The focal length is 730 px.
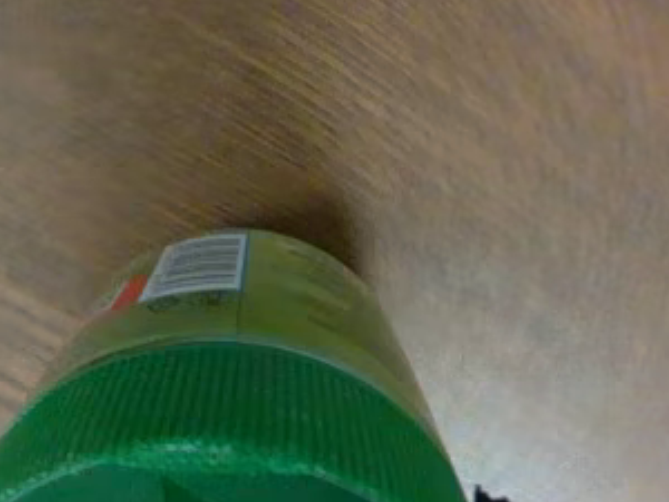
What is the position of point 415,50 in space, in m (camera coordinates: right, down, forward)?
(0.015, -0.039, 0.148)

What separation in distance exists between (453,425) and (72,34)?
11.9 cm

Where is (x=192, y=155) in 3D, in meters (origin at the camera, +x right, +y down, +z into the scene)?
(-0.029, -0.020, 0.147)

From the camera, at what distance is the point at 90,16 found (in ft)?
0.450

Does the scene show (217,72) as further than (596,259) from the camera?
No

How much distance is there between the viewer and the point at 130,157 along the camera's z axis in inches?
5.72

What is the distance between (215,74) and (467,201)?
0.058m

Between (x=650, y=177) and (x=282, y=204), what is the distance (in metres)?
0.075

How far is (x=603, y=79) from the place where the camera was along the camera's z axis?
0.509 ft

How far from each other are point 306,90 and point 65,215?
2.21 inches

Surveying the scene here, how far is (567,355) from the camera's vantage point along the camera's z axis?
0.560 ft

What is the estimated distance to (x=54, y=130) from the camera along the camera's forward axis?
142 mm

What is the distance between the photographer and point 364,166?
15.3 cm

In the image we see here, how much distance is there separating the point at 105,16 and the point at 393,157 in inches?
2.52

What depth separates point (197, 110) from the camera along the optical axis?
5.71 inches

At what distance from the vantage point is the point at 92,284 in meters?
0.151

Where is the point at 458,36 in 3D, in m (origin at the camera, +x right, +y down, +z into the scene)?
(0.023, -0.041, 0.149)

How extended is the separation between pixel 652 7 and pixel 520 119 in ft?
0.100

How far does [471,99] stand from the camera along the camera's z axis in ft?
0.500

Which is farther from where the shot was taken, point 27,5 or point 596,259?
point 596,259
